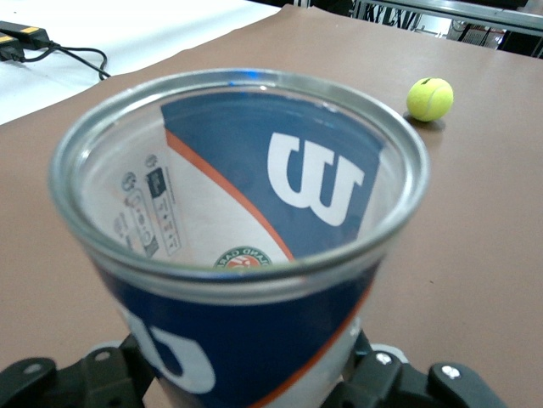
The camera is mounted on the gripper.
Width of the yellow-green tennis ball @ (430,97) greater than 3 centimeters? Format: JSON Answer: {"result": true}
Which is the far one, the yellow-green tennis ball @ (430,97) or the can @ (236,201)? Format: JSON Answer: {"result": "yellow-green tennis ball"}
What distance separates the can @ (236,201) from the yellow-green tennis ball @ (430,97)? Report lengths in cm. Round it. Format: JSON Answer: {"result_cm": 45}
